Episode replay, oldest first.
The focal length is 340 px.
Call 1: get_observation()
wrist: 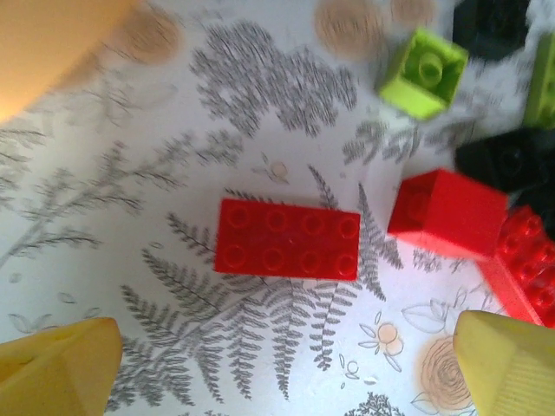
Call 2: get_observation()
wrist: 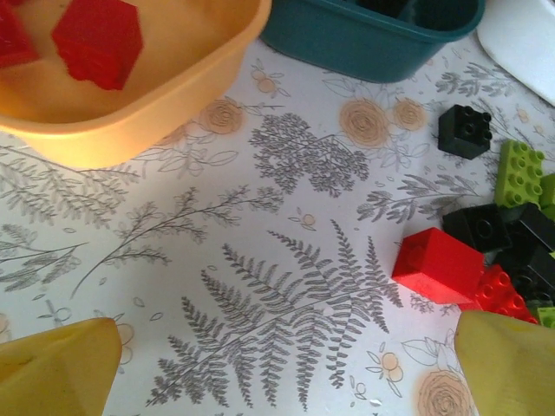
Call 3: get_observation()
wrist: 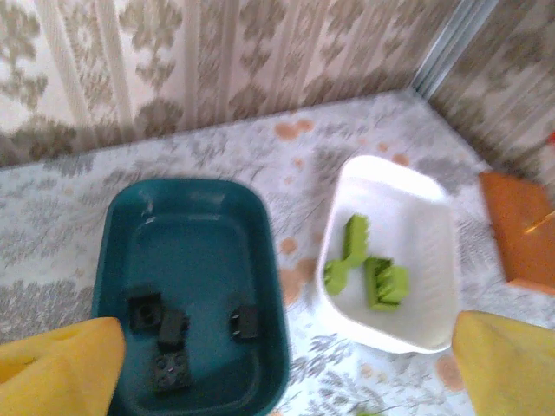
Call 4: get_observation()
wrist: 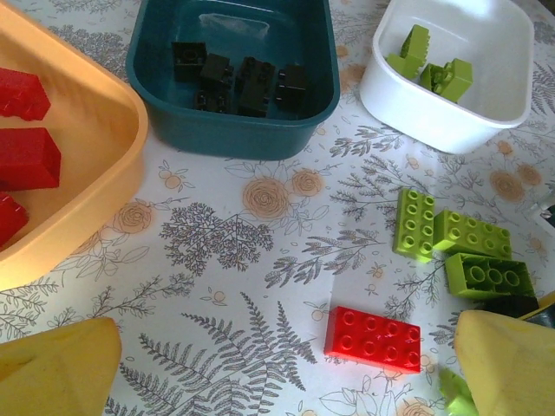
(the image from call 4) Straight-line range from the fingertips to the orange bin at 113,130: 247 mm.
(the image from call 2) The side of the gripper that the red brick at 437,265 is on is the right.
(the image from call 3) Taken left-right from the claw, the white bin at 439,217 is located 215 mm to the right.
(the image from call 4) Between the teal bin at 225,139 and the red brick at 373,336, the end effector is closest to the red brick.
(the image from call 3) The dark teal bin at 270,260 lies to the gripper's left.
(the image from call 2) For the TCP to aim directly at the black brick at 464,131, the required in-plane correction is 132 mm to the right and 16 mm up.
